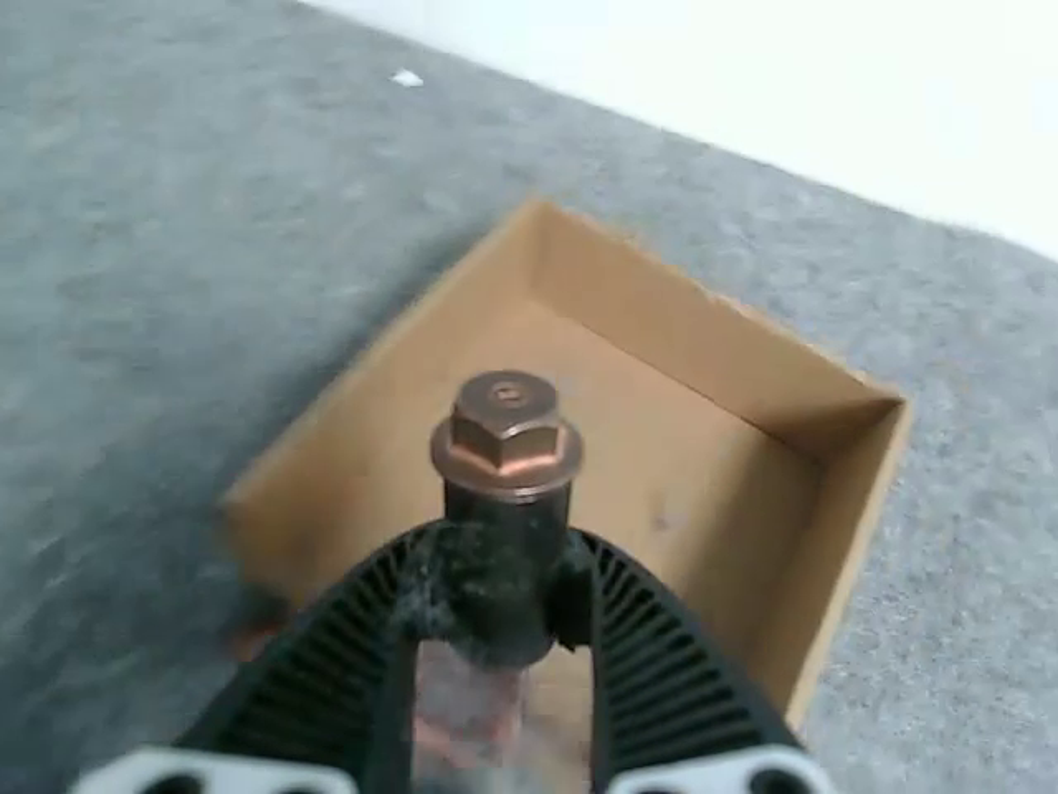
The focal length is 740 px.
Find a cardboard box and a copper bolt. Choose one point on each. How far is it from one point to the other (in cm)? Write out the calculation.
Cardboard box: at (739, 463), depth ≈ 28.3 cm
Copper bolt: at (505, 445), depth ≈ 9.6 cm
Difference across the image ≈ 8.0 cm
Depth difference = 28.3 − 9.6 = 18.7 cm
Distance = √(difference across the image² + depth difference²) = √(8.0² + 18.7²) = 20.3 cm
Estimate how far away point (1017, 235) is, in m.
0.388
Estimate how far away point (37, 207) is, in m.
0.294
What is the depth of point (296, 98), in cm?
35.4
